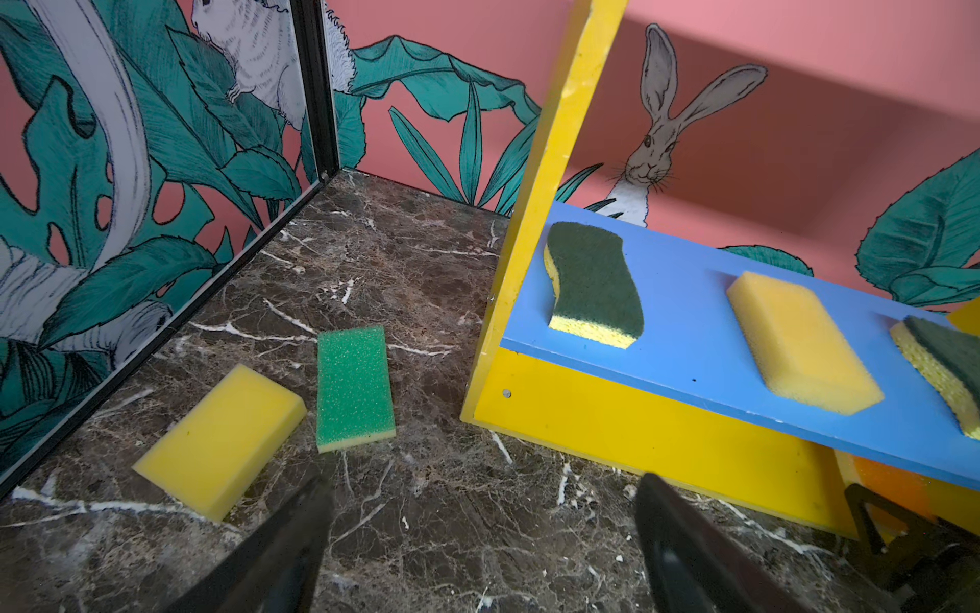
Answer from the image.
Input: In which horizontal direction must the yellow sponge at x=223, y=440 be translated to be centred in the frame?
Output: right
Input: which way to slide the bright green sponge at x=354, y=386 so it lines up with the gripper, left or right in the photo?
Output: right
Input: Hey, if I nudge the gripper 0.45 m forward, are the fingertips going to end up short of the bright green sponge at x=354, y=386?
Output: nope
